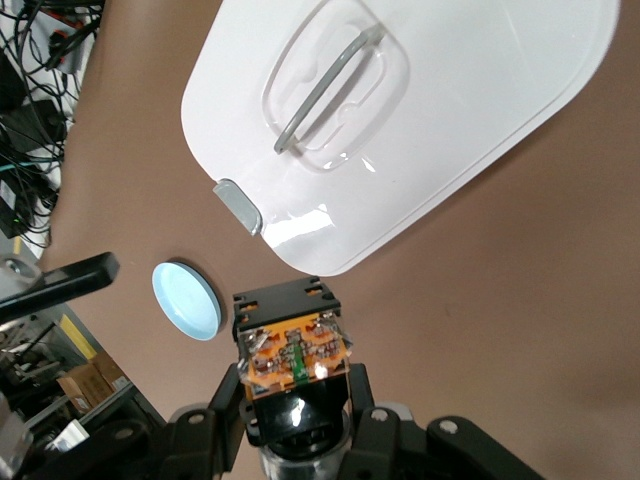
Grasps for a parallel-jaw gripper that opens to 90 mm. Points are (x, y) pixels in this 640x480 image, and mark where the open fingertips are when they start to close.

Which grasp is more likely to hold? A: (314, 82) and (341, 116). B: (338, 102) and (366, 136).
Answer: A

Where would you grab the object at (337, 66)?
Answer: [[297, 79], [370, 107]]

